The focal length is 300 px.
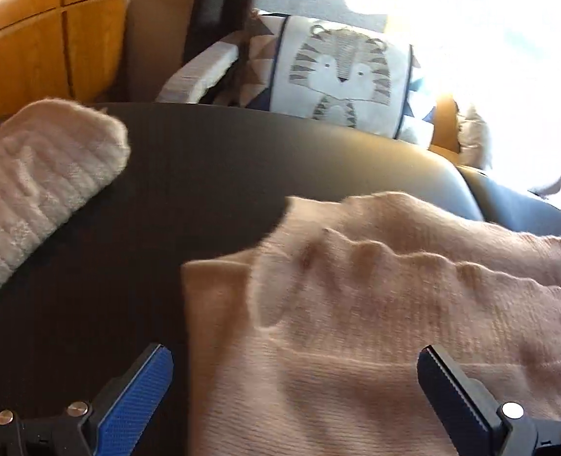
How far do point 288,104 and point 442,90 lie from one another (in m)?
0.45

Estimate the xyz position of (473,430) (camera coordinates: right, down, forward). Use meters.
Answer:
(0.053, 0.054, 0.055)

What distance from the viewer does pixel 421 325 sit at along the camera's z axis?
5.58 inches

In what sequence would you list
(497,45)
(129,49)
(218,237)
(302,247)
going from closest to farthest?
(302,247)
(218,237)
(497,45)
(129,49)

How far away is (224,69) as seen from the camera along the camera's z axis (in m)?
0.59

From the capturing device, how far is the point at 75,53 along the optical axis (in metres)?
0.69

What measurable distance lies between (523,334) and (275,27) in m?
0.77

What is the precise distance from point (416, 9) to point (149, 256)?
2.972 ft

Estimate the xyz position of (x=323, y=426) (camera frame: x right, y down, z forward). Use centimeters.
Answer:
(1.8, 8.3, 10.6)

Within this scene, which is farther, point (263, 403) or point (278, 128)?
point (278, 128)

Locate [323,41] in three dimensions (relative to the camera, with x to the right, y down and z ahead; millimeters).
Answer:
(98, -459, 627)

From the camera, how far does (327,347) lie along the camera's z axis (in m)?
0.13

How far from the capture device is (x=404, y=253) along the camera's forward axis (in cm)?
18.0

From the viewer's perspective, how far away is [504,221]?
29.0 centimetres

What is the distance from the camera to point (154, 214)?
0.22m

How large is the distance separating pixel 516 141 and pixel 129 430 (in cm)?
97.1

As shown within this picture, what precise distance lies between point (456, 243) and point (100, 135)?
0.953 feet

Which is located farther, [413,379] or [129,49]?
[129,49]

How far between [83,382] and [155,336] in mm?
54

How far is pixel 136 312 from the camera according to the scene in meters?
0.16

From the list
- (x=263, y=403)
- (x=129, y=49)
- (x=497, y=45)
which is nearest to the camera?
(x=263, y=403)

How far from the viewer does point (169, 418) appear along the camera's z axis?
12.3 centimetres

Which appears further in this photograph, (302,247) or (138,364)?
(302,247)
